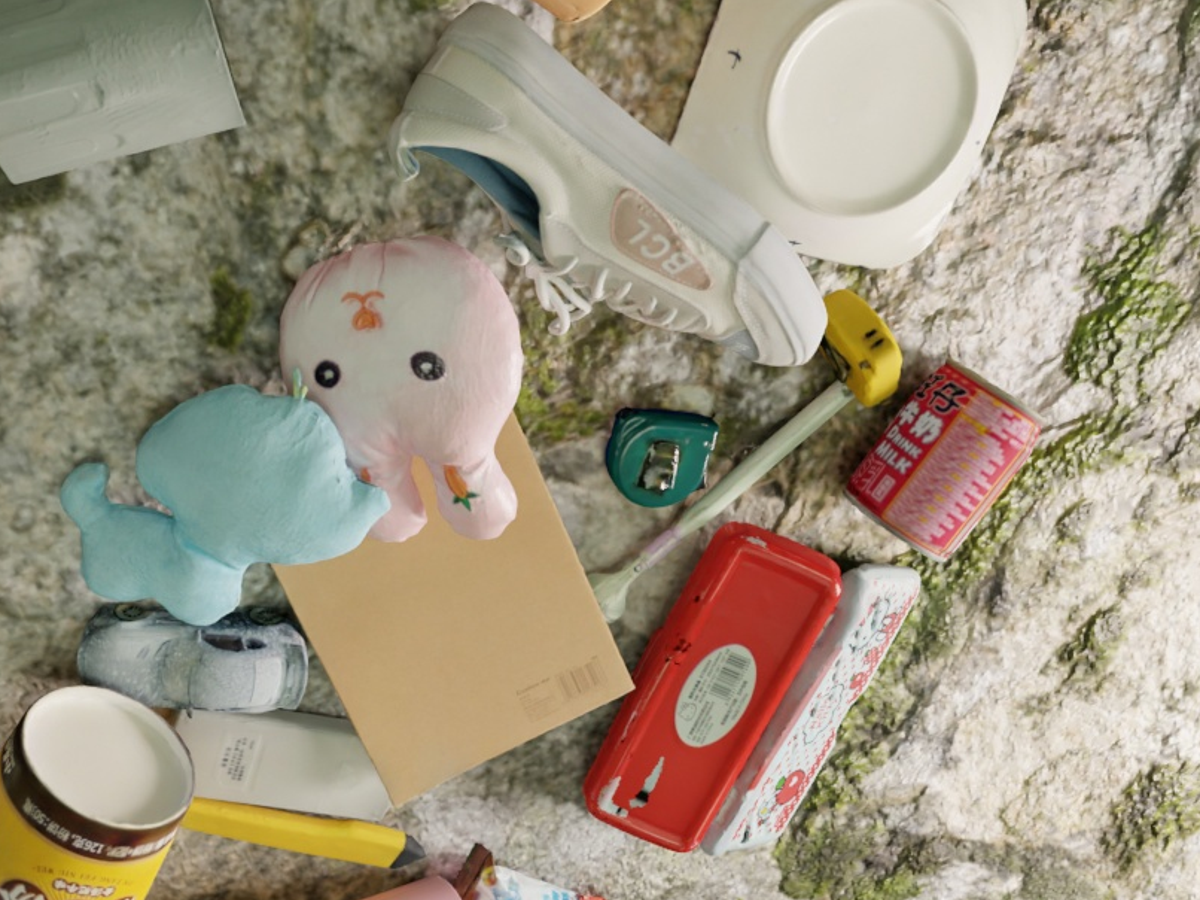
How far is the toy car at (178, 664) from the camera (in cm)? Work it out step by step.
Edges: (77, 655), (309, 661)
Physical span ≈ 12.3 cm
Apparent span = √((309 − 77)² + (661 − 655)²) = 232 px
Focal length ≈ 1370 px
Distance = focal length × physical span / apparent span = 1370 × 12.3 / 232 = 72.6 cm
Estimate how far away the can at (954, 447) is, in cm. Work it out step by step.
Edges: (996, 386), (890, 531)
Physical span ≈ 9.7 cm
Apparent span = √((996 − 890)² + (531 − 386)²) = 180 px
Distance = focal length × physical span / apparent span = 1370 × 9.7 / 180 = 73.8 cm
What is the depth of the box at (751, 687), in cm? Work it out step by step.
Edges: (819, 553), (656, 845)
Physical span ≈ 19.2 cm
Apparent span = √((819 − 656)² + (845 − 553)²) = 334 px
Distance = focal length × physical span / apparent span = 1370 × 19.2 / 334 = 78.8 cm
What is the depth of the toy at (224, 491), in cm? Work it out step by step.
Edges: (82, 574), (341, 436)
Physical span ≈ 14.3 cm
Apparent span = √((341 − 82)² + (574 − 436)²) = 293 px
Distance = focal length × physical span / apparent span = 1370 × 14.3 / 293 = 66.9 cm
